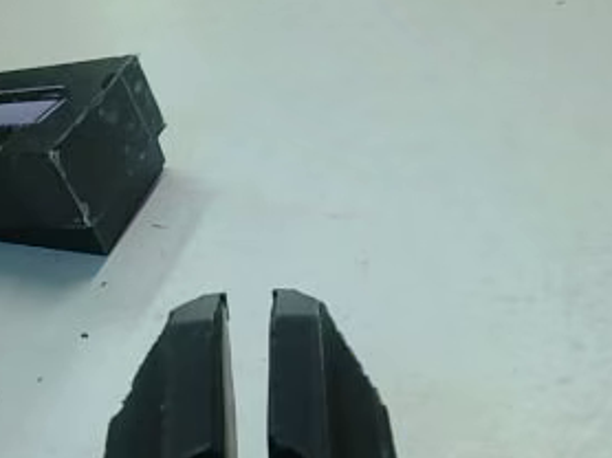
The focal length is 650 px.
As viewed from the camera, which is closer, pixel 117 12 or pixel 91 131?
pixel 91 131

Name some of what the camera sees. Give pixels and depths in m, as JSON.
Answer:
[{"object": "box", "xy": [1, 186], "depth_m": 0.200}]

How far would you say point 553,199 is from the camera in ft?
0.663

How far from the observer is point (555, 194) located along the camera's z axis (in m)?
0.204

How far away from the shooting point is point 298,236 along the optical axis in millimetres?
202

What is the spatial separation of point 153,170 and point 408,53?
11.4cm

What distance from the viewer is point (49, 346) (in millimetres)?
179

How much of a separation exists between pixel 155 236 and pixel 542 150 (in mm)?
126

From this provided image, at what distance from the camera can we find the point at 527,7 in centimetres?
28.9

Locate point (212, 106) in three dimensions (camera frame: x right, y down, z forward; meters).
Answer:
(-0.037, -0.047, 0.265)

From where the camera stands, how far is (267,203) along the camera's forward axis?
21.7 centimetres

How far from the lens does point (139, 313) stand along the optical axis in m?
0.186

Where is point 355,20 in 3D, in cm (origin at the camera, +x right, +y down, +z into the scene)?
(2.1, -8.8, 30.2)

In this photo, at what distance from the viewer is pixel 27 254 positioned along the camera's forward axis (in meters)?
0.212

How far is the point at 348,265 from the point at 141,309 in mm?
62

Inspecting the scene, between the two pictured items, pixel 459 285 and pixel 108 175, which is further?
pixel 108 175

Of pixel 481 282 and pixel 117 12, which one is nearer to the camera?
pixel 481 282

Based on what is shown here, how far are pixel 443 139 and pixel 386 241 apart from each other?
0.169 ft
